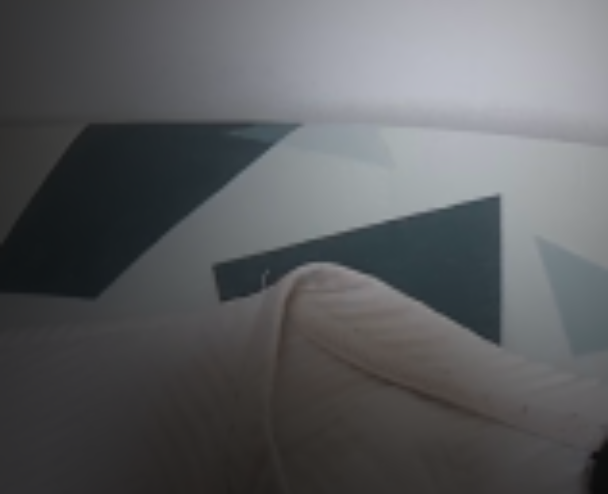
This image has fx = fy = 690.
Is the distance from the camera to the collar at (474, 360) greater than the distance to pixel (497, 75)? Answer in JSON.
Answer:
{"answer": false}
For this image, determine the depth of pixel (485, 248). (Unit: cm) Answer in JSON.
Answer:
{"answer_cm": 25.1}
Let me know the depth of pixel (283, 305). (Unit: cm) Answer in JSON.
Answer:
{"answer_cm": 21.3}
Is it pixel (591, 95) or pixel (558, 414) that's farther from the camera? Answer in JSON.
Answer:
{"answer": "pixel (591, 95)"}
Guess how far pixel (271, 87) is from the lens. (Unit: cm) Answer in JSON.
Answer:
{"answer_cm": 32.4}
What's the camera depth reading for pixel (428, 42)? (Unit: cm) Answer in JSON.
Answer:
{"answer_cm": 29.2}
